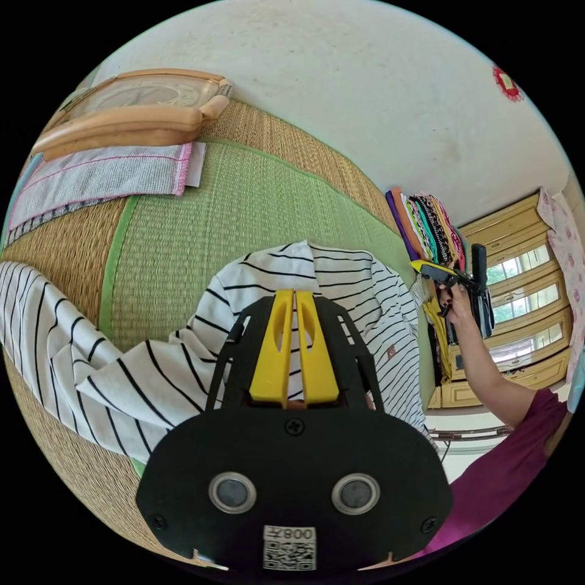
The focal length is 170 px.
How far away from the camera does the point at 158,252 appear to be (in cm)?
20.2

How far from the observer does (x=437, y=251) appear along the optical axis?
2.968 ft

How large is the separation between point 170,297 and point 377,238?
31.25 inches

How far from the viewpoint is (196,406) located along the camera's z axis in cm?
15.0

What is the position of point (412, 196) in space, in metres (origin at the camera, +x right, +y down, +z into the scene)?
(0.928, -0.798, 1.015)

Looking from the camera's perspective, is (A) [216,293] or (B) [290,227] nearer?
(A) [216,293]

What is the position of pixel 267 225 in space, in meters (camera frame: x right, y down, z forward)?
(-0.056, -0.153, 0.337)

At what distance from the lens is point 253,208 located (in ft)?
1.07

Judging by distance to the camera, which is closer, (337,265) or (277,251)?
(277,251)

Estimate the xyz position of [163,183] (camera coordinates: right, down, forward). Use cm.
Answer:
(-21.6, -19.0, 19.4)

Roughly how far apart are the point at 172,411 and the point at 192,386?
39mm

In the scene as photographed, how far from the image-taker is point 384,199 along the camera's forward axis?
1.08 metres

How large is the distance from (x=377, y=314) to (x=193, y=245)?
50.1 centimetres

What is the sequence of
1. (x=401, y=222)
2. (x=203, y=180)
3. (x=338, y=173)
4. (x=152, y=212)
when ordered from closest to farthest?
(x=152, y=212) → (x=203, y=180) → (x=338, y=173) → (x=401, y=222)

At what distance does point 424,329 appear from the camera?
0.87 meters

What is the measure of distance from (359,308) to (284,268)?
241 millimetres

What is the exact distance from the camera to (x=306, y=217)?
422mm

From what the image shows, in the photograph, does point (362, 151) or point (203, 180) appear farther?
point (362, 151)

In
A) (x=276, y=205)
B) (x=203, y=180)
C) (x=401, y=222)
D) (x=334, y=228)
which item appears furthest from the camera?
(x=401, y=222)

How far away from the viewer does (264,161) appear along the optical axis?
0.38m

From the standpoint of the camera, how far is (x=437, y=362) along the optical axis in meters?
0.88

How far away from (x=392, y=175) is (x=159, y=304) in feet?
4.94

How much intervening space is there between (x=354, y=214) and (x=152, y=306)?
0.71 m
